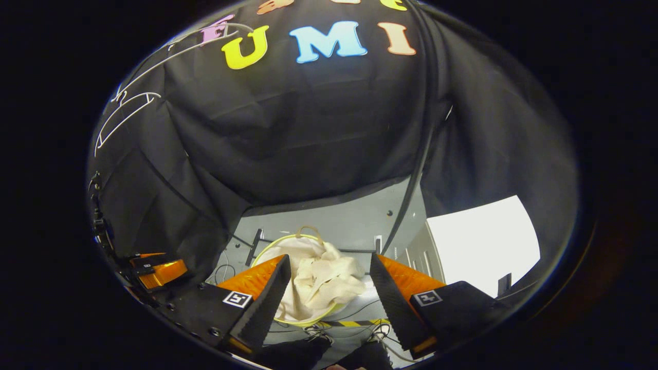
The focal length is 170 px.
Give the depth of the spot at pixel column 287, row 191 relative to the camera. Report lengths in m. 1.35m.
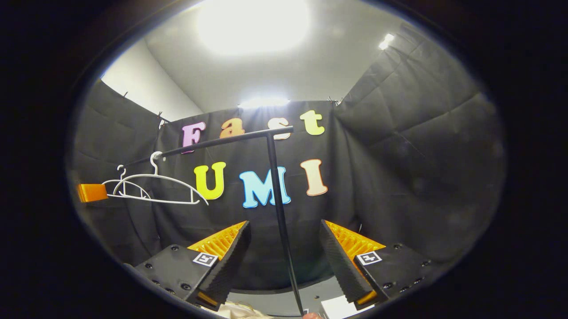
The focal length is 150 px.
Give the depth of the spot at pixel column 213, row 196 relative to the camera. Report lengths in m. 0.98m.
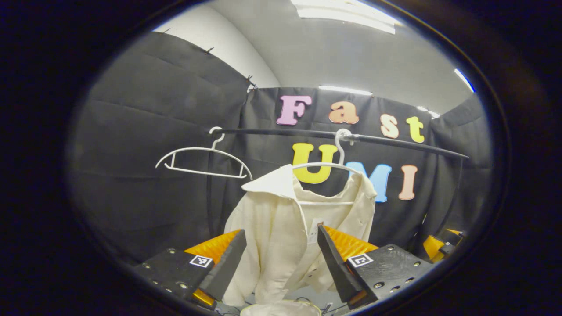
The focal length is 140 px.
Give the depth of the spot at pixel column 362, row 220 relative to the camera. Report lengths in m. 0.29m.
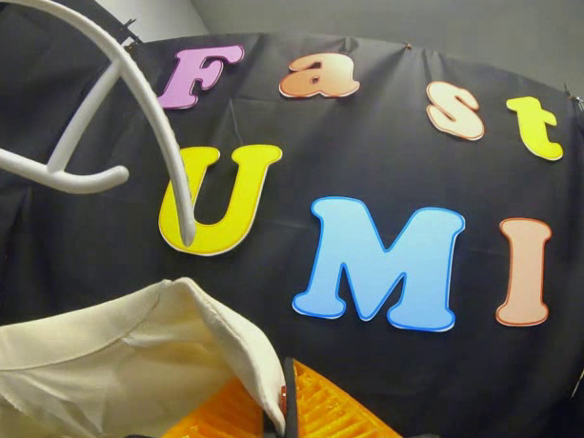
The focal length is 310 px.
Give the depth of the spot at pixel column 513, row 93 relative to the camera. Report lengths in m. 0.76m.
